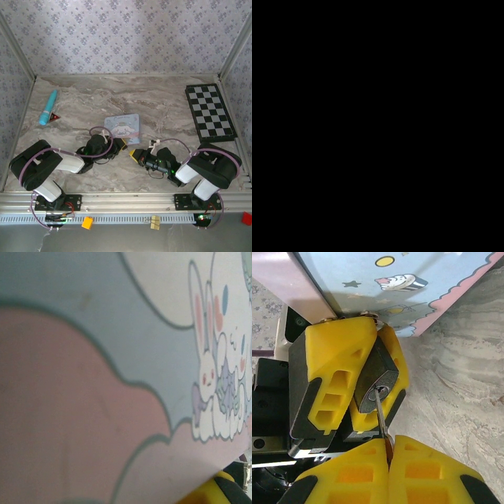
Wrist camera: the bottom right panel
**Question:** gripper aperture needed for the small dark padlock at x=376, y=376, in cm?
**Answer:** 1.8 cm

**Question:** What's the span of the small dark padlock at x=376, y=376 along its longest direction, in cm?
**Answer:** 3.4 cm

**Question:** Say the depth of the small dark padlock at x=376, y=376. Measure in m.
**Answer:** 0.108 m

